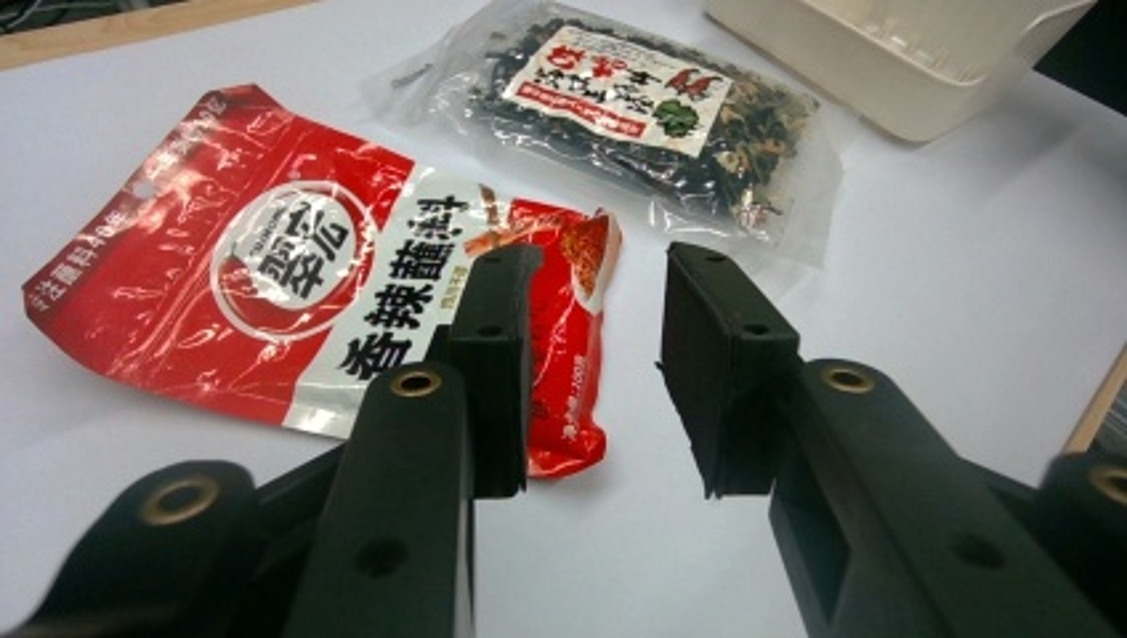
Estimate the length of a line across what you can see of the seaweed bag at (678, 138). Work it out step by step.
Actual span: about 27.0 cm
Opposite edges: (437, 45), (831, 198)
Span in pixels = sqrt((831 - 437)^2 + (198 - 45)^2) = 423 px
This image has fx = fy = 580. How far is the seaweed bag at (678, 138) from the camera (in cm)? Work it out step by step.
Depth = focal length * actual span / span in pixels = 580 * 27.0 / 423 = 37.0 cm
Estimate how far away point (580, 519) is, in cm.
21.4
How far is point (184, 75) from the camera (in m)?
0.34
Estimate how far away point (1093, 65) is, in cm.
50.5
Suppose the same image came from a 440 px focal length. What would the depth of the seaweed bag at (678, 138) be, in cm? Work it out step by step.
Depth = focal length * actual span / span in pixels = 440 * 27.0 / 423 = 28.1 cm
